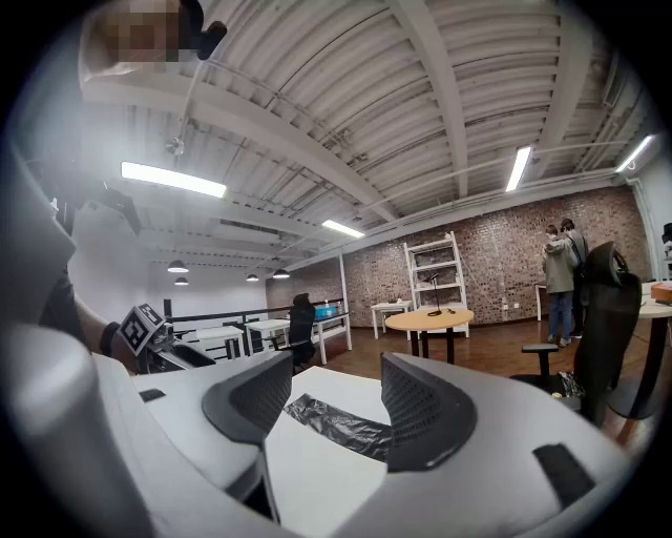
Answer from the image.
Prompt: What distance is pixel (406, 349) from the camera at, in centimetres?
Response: 247 cm

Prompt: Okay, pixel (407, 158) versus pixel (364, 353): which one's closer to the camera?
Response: pixel (407, 158)

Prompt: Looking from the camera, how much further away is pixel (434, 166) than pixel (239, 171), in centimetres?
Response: 31 cm

